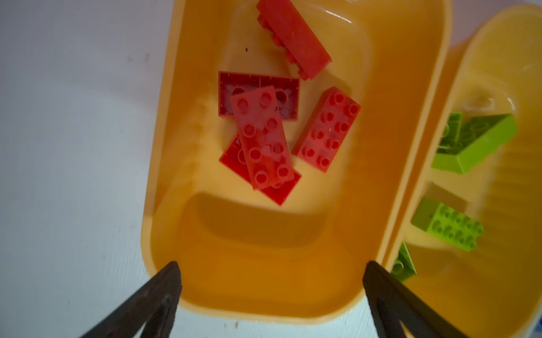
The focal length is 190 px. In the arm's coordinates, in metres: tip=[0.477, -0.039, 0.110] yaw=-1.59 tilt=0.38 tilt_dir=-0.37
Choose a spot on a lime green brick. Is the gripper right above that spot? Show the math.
Lime green brick: at (441, 221)
Spot straight below the gripper: (257, 210)
Offset right in the picture ~ 0.183 m
Offset up in the picture ~ -0.012 m
Picture right, in the arm's axes = (cos(yaw), sin(yaw)) = (cos(-1.59), sin(-1.59)) = (-0.019, -1.000)
Picture up, in the arm's axes = (-sin(yaw), cos(yaw)) = (1.000, -0.019)
Move = offset right * picture right + offset up * picture up = 0.183 * (-0.019, -1.000) + (-0.012) * (1.000, -0.019) = (-0.015, -0.183) m
New position = tip + move = (0.477, -0.039) + (-0.015, -0.183) = (0.462, -0.222) m
Length of the move = sqrt((-0.015)**2 + (-0.183)**2) = 0.184 m
Lined up (within 0.02 m)? 0.184 >= 0.02, so no
